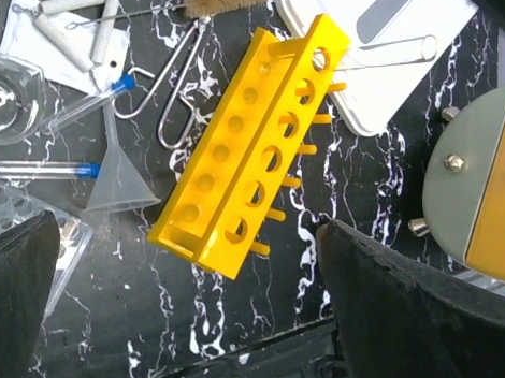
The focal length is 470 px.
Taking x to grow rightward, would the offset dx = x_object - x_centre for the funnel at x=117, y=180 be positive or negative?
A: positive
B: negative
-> B
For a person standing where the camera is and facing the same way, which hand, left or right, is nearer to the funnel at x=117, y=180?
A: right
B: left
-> B
